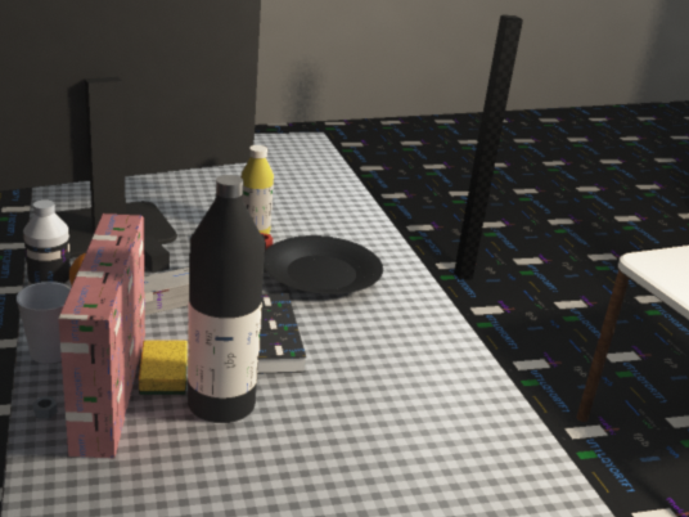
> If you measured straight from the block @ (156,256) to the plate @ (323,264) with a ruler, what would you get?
0.28 m
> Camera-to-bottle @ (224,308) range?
0.95 m
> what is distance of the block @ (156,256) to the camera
1.33 m
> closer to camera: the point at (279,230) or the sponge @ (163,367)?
The sponge @ (163,367)
